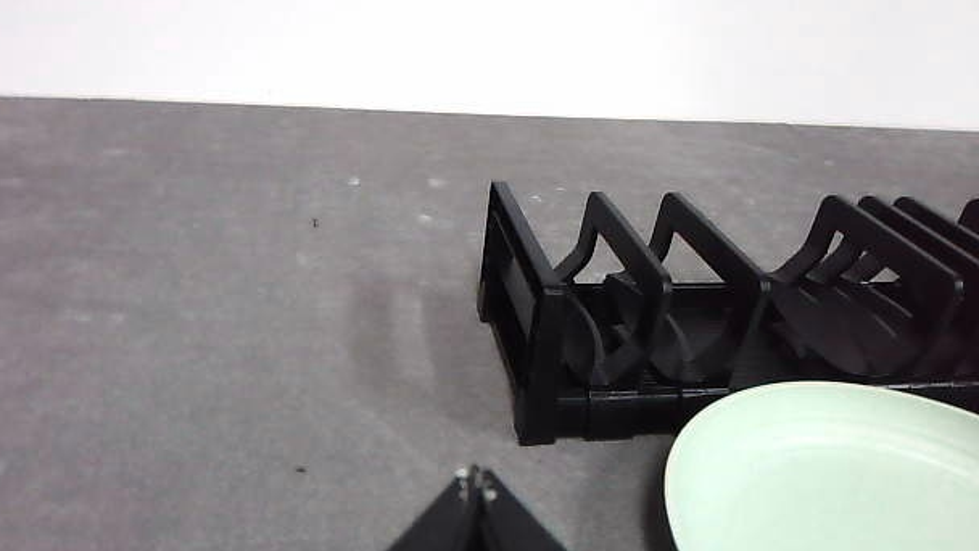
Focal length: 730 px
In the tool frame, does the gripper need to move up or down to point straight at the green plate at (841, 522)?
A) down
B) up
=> A
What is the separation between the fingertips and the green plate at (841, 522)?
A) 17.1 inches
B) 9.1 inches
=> B
